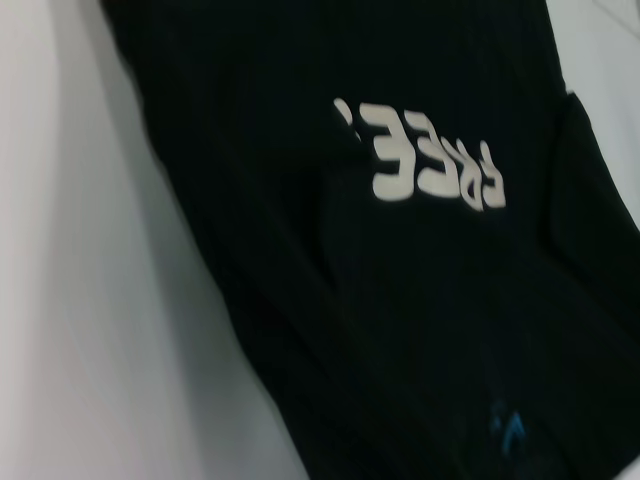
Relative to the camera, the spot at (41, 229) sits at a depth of 18.2 centimetres.
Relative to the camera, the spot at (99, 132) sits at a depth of 20.3 centimetres.
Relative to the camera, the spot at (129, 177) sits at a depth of 20.7 centimetres.
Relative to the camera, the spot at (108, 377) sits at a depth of 18.7 centimetres.
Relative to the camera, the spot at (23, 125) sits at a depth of 18.5 centimetres.
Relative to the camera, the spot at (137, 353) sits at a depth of 19.6 centimetres.
